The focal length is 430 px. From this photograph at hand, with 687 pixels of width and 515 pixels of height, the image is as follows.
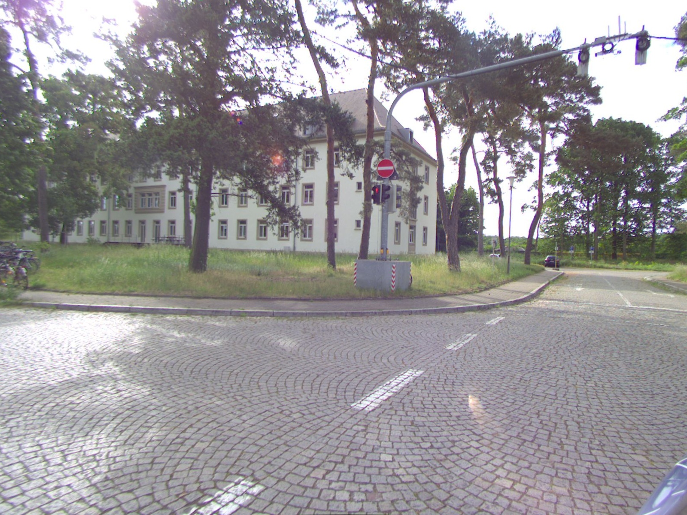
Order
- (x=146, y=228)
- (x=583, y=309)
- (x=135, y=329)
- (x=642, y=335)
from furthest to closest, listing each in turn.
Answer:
(x=146, y=228)
(x=583, y=309)
(x=642, y=335)
(x=135, y=329)

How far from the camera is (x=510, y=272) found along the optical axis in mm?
23327

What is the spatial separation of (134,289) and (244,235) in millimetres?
36228

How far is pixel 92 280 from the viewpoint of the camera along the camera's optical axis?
12.7 m

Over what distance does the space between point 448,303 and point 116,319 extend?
821 centimetres

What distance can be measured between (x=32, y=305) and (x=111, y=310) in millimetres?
2028

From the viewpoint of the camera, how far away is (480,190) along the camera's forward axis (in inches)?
1228

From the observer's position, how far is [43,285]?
41.1 feet

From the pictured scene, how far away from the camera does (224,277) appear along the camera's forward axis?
1457 cm

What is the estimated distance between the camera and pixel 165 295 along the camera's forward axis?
11.3 meters

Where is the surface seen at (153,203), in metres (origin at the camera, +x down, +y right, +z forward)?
(-6.80, -24.61, 55.31)

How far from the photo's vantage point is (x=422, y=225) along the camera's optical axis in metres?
48.9

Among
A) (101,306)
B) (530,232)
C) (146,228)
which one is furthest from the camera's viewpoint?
(146,228)

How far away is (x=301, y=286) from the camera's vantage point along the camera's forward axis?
12752mm

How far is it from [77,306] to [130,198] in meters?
53.4

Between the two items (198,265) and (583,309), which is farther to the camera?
(198,265)

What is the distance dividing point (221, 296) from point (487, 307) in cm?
745

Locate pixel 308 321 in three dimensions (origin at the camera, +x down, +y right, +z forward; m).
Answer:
(1.25, -0.70, 8.76)

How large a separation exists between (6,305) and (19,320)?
267 centimetres

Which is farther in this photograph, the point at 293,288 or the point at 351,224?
the point at 351,224

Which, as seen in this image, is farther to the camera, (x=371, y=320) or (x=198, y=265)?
(x=198, y=265)

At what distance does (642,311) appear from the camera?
452 inches

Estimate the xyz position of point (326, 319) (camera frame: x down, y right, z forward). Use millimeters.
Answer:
(1272, -354, 9192)
